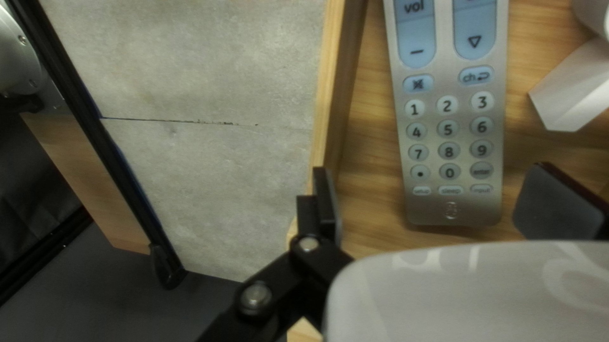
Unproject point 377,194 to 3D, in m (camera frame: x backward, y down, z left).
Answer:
(-0.231, 0.015, -0.051)

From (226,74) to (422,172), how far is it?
21.8 centimetres

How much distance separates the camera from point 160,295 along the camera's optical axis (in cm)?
64.3

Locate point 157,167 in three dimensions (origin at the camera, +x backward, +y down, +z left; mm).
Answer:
(-458, -7, 194)

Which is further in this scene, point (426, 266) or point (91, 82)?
point (91, 82)

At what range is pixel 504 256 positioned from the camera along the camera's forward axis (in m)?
0.079

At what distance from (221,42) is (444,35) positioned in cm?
21.5

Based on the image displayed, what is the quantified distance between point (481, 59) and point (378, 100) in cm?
6.0

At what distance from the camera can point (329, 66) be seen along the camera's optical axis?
13.3 centimetres

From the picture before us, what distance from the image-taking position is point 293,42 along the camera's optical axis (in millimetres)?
286

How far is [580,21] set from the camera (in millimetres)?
148

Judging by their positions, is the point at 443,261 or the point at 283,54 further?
the point at 283,54

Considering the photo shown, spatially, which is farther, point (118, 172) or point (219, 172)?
point (118, 172)

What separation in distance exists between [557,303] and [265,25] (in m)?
0.275

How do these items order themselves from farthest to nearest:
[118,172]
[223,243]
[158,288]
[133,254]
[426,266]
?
[133,254] → [158,288] → [223,243] → [118,172] → [426,266]

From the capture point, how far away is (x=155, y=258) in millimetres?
570

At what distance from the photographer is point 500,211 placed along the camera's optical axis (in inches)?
7.41

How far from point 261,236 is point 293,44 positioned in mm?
279

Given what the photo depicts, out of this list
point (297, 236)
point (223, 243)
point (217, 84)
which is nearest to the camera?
point (297, 236)

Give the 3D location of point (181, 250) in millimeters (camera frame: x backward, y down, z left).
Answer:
(-581, 132, 205)

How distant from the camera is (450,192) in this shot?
0.625 feet

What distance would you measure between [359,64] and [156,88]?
26.2 cm

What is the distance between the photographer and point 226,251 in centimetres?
53.6
